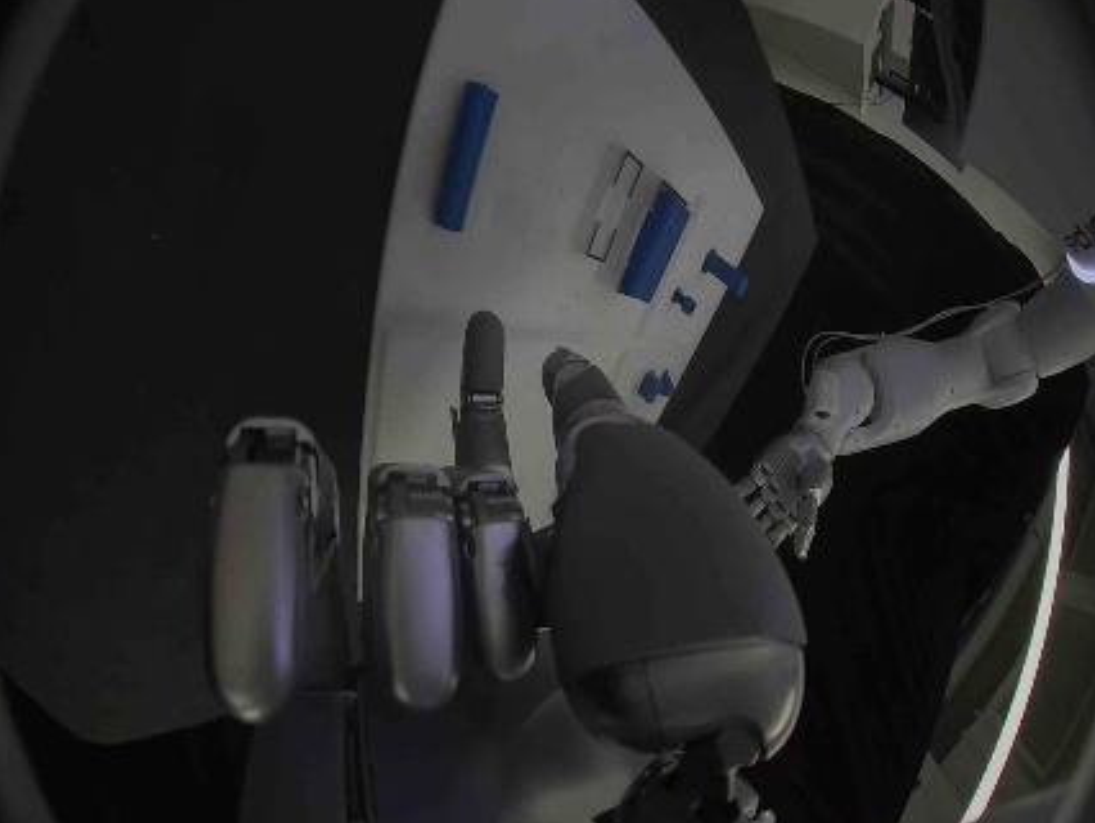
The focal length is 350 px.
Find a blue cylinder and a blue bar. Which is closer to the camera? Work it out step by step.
Blue cylinder: at (715, 266), depth ≈ 28.9 cm
Blue bar: at (476, 111), depth ≈ 11.6 cm
Depths: 11.6 < 28.9
Closer: blue bar
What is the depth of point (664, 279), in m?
0.274
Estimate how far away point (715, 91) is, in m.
0.196
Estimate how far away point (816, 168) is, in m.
0.933
